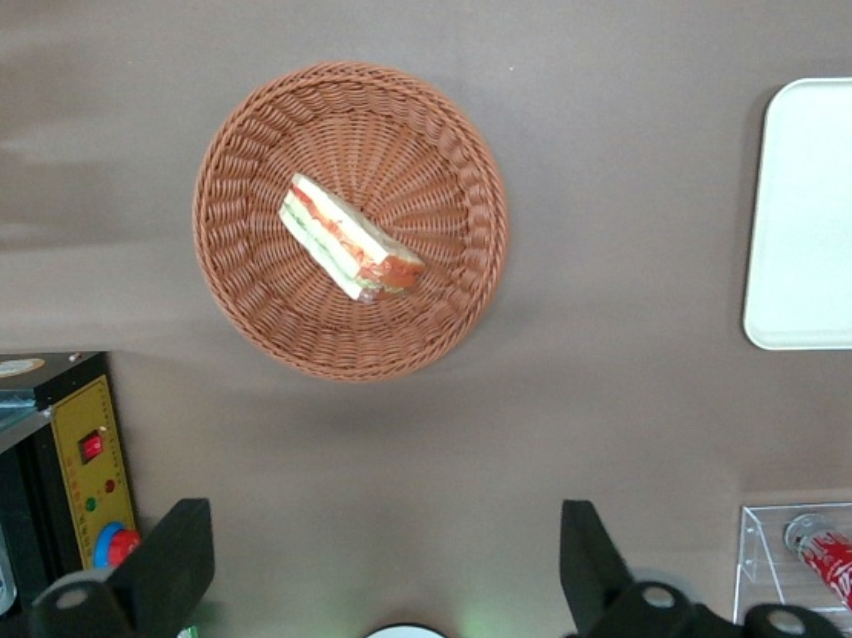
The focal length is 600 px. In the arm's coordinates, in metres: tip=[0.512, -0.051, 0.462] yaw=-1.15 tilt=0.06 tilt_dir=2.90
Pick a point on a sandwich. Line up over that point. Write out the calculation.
Sandwich: pixel (367, 264)
Where the gripper would land: (437, 275)
Gap right in the picture: about -0.054 m
Gap up in the picture: about 0.025 m
Picture right, in the arm's axes = (cos(yaw), sin(yaw)) = (cos(-1.15), sin(-1.15)) = (0.408, -0.913)
Picture up, in the arm's axes = (-sin(yaw), cos(yaw)) = (0.913, 0.408)
Move = gap right * picture right + gap up * picture up = -0.054 * (0.408, -0.913) + 0.025 * (0.913, 0.408) = (0.001, 0.060) m
Goal = tip + move = (0.512, -0.051) + (0.001, 0.060) = (0.513, 0.009) m
Distance to move = sqrt(0.001^2 + 0.060^2) = 0.060 m
Lined up before the move (within 0.02 m)? 0.060 >= 0.02, so no
